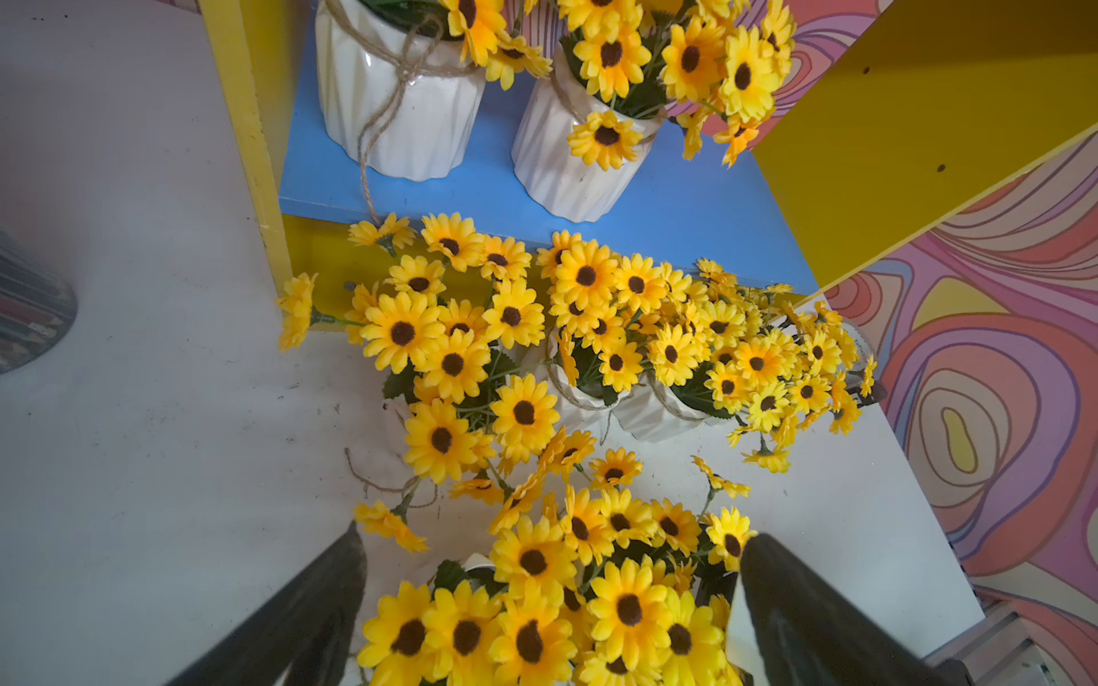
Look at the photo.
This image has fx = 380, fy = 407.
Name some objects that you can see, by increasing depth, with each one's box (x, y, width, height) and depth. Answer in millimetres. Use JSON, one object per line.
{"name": "yellow artificial flower", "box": [357, 581, 78, 105], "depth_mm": 153}
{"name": "yellow artificial flower", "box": [588, 556, 83, 113], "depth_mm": 177}
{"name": "yellow artificial flower", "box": [363, 292, 81, 81], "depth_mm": 183}
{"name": "yellow artificial flower", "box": [720, 26, 61, 95], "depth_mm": 186}
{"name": "yellow artificial flower", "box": [486, 35, 66, 56], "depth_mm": 190}
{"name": "yellow artificial flower", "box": [567, 110, 75, 61], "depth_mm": 191}
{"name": "yellow artificial flower", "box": [561, 485, 54, 80], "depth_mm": 191}
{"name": "yellow artificial flower", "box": [573, 28, 79, 75], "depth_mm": 193}
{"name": "yellow artificial flower", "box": [659, 16, 65, 86], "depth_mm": 195}
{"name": "yellow artificial flower", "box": [423, 213, 62, 59], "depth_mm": 209}
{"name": "yellow artificial flower", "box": [651, 498, 50, 57], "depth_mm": 219}
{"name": "yellow artificial flower", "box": [483, 278, 61, 71], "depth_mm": 219}
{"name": "white ceramic pot", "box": [316, 0, 170, 181], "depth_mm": 221}
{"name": "yellow artificial flower", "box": [706, 508, 51, 64], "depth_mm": 225}
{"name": "yellow artificial flower", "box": [481, 236, 50, 44], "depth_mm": 231}
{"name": "white ceramic pot", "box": [512, 48, 150, 174], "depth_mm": 262}
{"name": "yellow artificial flower", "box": [599, 338, 44, 55], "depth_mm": 280}
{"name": "white ceramic pot", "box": [613, 375, 116, 67], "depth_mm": 364}

